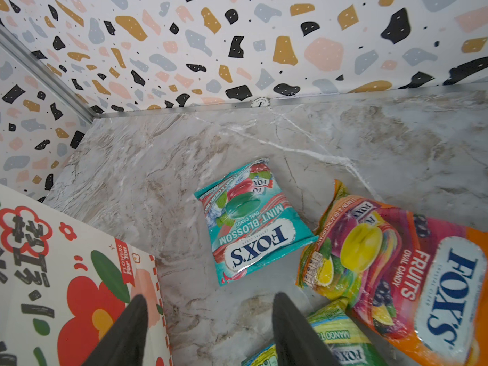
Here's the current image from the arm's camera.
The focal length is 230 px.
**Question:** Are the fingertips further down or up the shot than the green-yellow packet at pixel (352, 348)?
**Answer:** up

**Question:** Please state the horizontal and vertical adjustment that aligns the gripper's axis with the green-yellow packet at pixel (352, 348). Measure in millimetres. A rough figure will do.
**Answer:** 129mm right, 137mm down

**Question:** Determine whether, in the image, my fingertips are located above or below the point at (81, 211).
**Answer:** below

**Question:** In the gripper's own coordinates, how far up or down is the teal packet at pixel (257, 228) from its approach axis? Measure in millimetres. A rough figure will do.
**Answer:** 112mm down

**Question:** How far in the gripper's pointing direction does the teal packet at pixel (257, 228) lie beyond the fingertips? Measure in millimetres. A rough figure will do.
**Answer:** 183mm

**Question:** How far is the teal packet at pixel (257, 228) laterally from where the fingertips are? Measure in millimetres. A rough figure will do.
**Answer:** 66mm right

